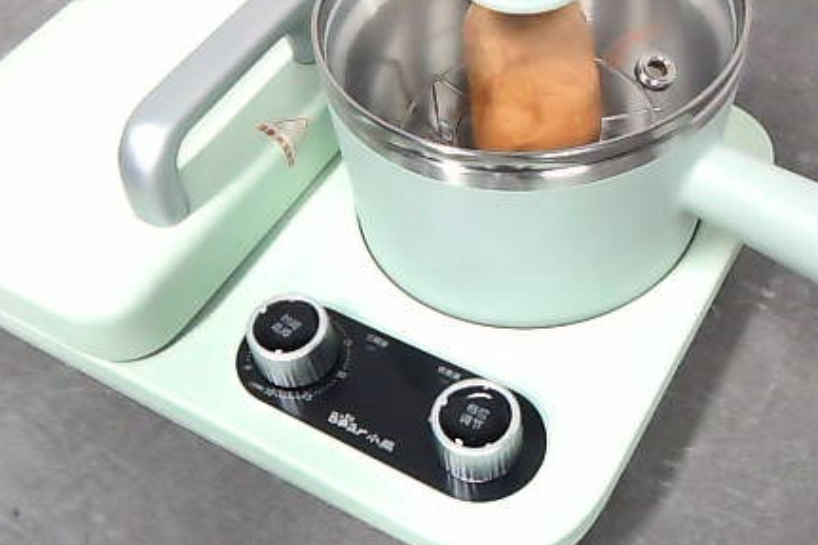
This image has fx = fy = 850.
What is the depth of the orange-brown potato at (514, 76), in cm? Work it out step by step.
Physical size ~ 4.7 cm
Edge pixels: (469, 80), (596, 70)
Size in the image = sqrt((596 - 469)**2 + (80 - 70)**2) = 127 px
Depth = focal length * physical size / size in the image = 850 * 4.7 / 127 = 31.5 cm
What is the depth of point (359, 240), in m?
0.38
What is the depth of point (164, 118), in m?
0.33
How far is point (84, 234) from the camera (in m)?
0.35
